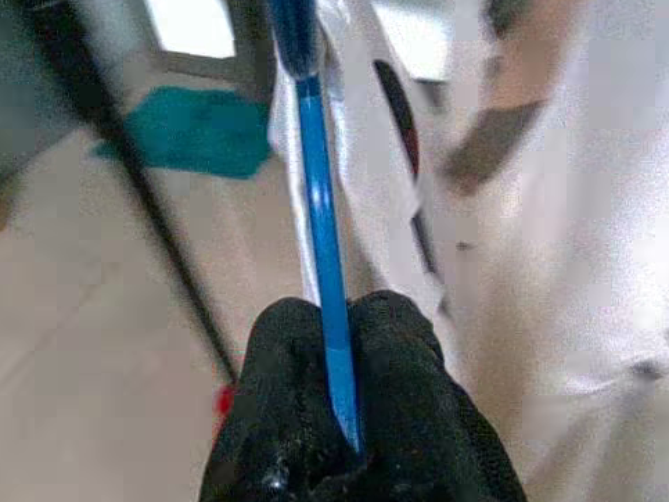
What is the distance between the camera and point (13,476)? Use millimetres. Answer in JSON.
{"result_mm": 861}
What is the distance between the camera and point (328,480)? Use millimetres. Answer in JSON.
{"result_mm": 60}
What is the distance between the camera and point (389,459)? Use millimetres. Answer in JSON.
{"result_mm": 60}
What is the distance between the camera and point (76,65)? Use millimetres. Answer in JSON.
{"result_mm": 318}
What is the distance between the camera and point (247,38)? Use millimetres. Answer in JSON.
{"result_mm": 1151}
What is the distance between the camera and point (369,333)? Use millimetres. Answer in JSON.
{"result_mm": 78}
